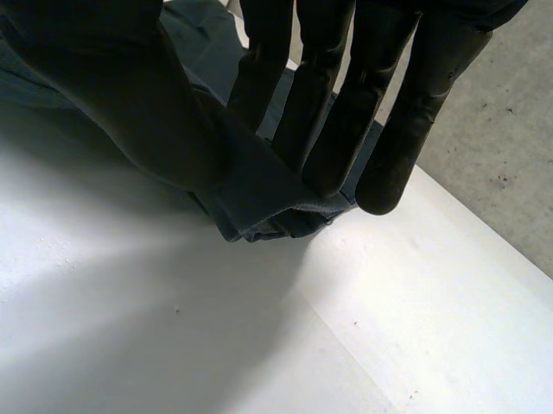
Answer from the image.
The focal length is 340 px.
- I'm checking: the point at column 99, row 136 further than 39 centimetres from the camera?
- No.
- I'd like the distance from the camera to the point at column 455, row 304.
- Around 30.5 centimetres.
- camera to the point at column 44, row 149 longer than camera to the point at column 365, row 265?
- No.
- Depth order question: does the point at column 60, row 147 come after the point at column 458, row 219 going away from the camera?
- No.
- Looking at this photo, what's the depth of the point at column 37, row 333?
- Somewhere near 12.9 centimetres.
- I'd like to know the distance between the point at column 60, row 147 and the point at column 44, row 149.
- I'd say 0.9 centimetres.
